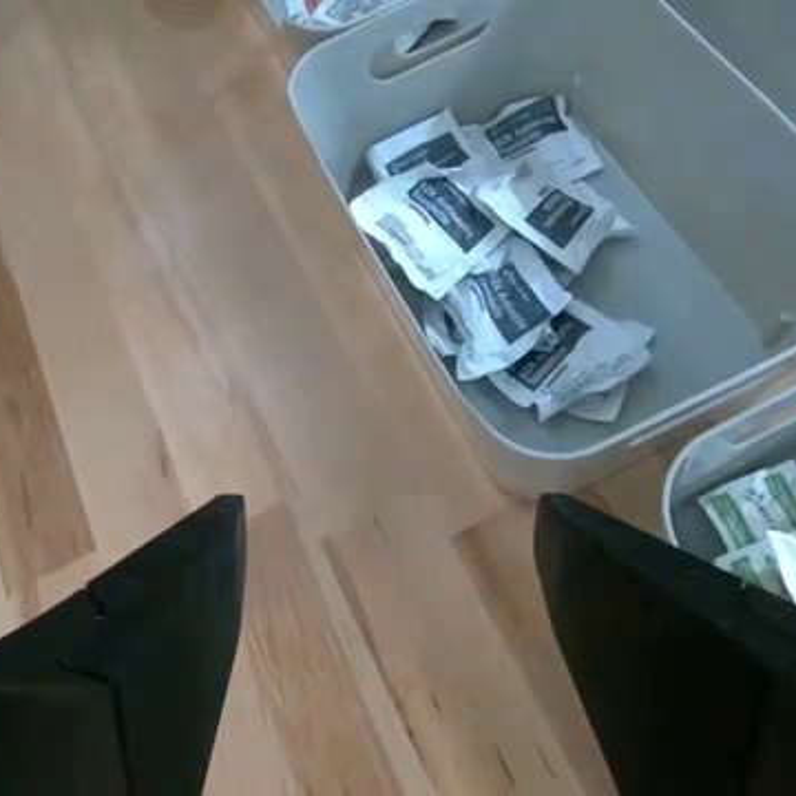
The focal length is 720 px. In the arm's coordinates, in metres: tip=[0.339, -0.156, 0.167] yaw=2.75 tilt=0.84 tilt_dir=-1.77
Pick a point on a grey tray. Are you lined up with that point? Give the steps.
Grey tray: pixel (719, 266)
Going straight down, the gripper lands at: (463, 653)
Gap right in the image ≈ 0.116 m
Gap up in the image ≈ 0.145 m
Image right, in the arm's axes = (cos(yaw), sin(yaw)) = (cos(2.75), sin(2.75)) = (-0.924, 0.382)
Image up, in the arm's axes = (-sin(yaw), cos(yaw)) = (-0.382, -0.924)
Move = gap right × image right + gap up × image up = 0.116 × (-0.924, 0.382) + 0.145 × (-0.382, -0.924) = (-0.163, -0.090) m
Goal = tip + move = (0.339, -0.156) + (-0.163, -0.090) = (0.176, -0.246) m
Length of the move = √((-0.163)² + (-0.090)²) = 0.186 m
Lined up (within 0.02 m)? 0.186 ≥ 0.02, so no
